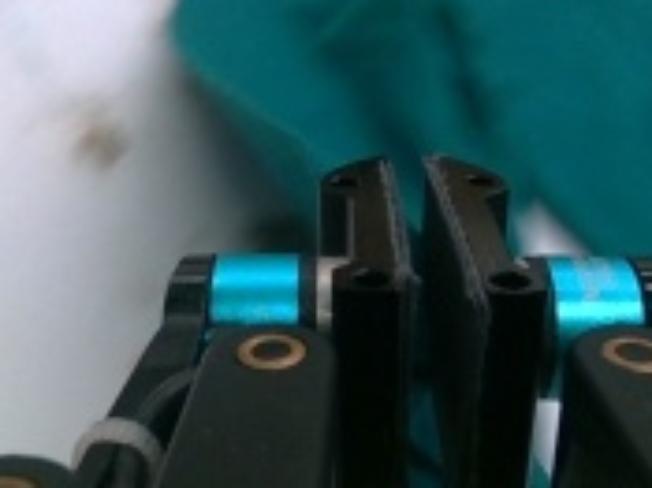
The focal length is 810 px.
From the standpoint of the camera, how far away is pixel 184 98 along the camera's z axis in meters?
0.267

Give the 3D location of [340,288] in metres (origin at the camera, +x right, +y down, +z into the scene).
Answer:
(0.002, 0.005, 0.086)

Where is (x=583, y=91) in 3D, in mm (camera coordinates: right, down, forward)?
(97, -57, 301)

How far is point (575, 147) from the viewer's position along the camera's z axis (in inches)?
10.88

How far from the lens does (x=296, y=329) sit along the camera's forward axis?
78 mm

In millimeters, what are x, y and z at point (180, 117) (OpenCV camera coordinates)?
(-47, -41, 261)

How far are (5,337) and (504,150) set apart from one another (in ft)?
0.535

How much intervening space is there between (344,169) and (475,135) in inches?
5.98

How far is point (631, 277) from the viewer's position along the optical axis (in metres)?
0.090

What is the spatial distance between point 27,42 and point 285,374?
0.239 meters

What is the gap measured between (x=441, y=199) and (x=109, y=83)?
18.9 centimetres

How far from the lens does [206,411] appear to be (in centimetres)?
6.7

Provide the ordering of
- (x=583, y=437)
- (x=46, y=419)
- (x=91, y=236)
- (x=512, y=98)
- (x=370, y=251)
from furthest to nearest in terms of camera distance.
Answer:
(x=512, y=98) > (x=91, y=236) > (x=46, y=419) > (x=370, y=251) > (x=583, y=437)

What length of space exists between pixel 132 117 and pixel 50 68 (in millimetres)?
36

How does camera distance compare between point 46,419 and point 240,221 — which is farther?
point 240,221

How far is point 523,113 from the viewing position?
11.17 inches

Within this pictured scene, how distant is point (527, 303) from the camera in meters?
0.083

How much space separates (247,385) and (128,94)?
0.694ft

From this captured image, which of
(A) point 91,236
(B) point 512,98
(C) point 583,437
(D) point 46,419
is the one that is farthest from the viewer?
(B) point 512,98

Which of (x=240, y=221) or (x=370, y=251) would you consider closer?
(x=370, y=251)

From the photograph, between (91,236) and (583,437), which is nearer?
(583,437)

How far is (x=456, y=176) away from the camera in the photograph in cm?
11.5

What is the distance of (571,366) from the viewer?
0.245ft
